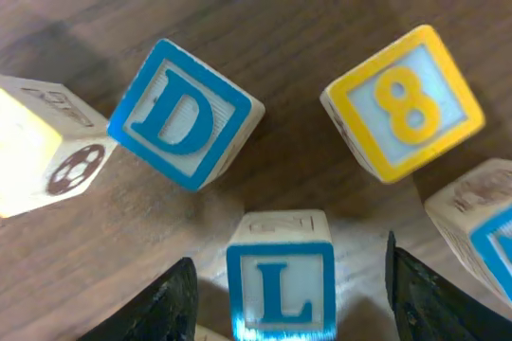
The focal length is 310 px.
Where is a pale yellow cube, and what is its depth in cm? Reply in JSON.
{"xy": [27, 147], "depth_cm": 8.5}
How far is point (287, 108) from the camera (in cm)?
11.0
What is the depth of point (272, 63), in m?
0.108
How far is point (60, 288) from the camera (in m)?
0.123
